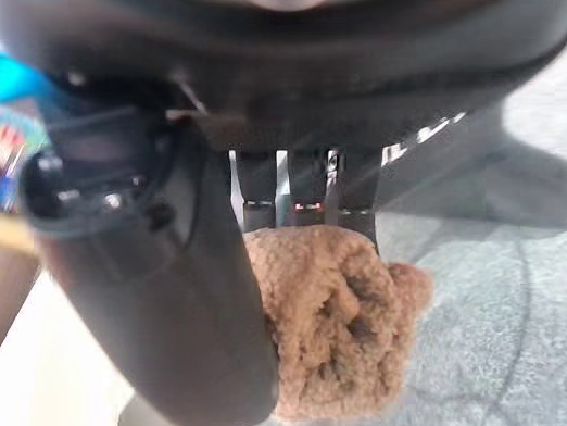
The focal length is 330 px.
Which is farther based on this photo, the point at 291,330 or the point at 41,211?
the point at 291,330

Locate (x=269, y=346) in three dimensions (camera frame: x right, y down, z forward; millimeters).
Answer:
(-4, 34, 80)

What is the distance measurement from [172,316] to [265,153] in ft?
0.252

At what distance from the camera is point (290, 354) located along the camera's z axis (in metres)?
0.081

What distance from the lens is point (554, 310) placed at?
0.340m

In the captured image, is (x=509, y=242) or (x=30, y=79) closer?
(x=30, y=79)

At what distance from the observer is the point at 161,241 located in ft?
0.170

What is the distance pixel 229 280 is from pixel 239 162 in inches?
2.86

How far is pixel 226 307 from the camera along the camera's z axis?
0.065m

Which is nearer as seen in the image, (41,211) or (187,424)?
(41,211)

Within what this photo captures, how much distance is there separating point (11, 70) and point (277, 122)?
4.2cm

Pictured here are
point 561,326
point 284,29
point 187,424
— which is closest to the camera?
point 284,29

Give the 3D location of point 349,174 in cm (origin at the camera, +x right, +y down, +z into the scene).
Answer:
(2.3, -1.3, 11.6)

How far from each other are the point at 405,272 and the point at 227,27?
87mm

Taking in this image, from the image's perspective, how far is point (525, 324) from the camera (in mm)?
349

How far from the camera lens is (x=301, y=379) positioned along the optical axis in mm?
81

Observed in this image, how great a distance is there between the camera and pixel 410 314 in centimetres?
9.2

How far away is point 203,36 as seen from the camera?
0.150 ft

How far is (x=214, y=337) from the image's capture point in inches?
2.58

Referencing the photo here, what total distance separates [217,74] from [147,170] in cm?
1.9

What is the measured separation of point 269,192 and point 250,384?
8.5cm

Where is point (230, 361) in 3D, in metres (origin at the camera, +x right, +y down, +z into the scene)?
(-0.012, 0.034, 0.071)

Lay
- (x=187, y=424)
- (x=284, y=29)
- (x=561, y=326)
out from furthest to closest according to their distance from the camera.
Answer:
(x=561, y=326) > (x=187, y=424) > (x=284, y=29)
